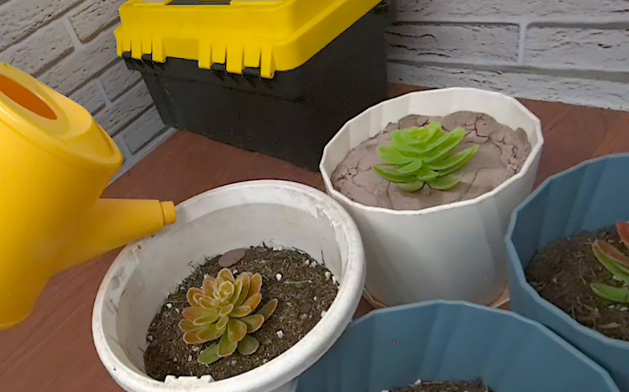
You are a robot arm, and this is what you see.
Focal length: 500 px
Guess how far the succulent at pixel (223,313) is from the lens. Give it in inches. Looks like 12.0 in.
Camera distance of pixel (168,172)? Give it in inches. It's roughly 27.7 in from the lens.
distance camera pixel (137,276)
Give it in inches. I'd say 13.1 in.
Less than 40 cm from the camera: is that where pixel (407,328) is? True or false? true
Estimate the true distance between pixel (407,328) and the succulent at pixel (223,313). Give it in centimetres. Estimated: 10.9 cm.
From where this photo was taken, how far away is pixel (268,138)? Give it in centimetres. Pixel (268,138) sits about 65.1 cm away.
